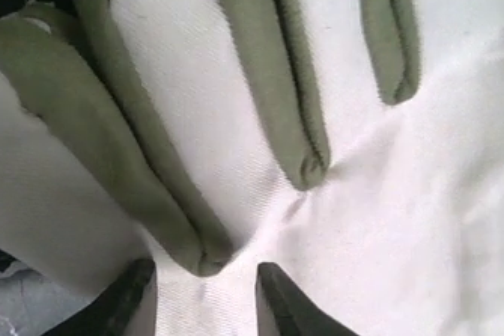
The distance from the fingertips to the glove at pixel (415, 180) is 3 inches.
